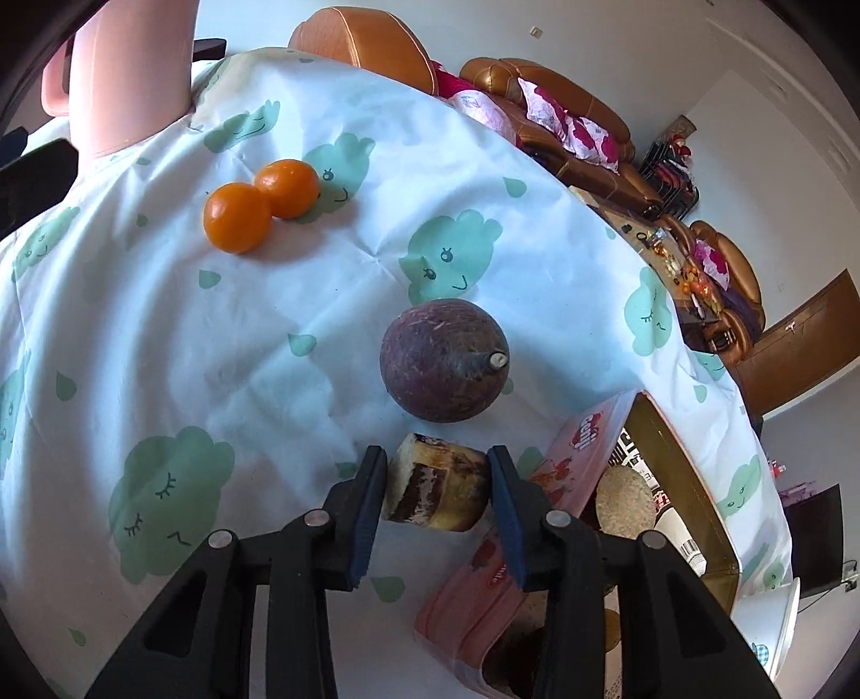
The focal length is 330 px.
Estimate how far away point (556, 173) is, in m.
1.687
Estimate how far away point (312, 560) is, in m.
0.061
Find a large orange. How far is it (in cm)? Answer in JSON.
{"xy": [291, 183], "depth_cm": 14.0}
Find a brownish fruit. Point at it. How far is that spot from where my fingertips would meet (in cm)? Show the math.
Where the fingertips would meet: pixel (436, 461), depth ≈ 12.9 cm
Brownish fruit: pixel (443, 357), depth ≈ 11.0 cm
Ahead = object depth − fingertip depth = 11.0 − 12.9 = -1.9 cm
Right of the fingertips ≈ 0.2 cm
Down from the fingertips ≈ -4.1 cm
Straight-line distance = √(ahead² + right² + down²) = √((-1.9)² + 0.2² + (-4.1)²) = 4.5 cm
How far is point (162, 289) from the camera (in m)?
0.113
